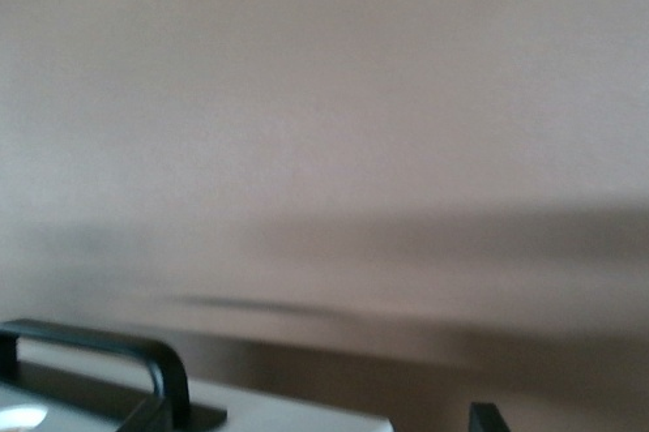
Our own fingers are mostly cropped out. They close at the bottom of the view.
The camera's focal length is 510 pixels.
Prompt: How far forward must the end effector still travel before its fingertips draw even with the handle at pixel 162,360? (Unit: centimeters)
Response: ~8.6 centimeters

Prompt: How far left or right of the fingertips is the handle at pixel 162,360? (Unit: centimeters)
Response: 8.6 centimeters left

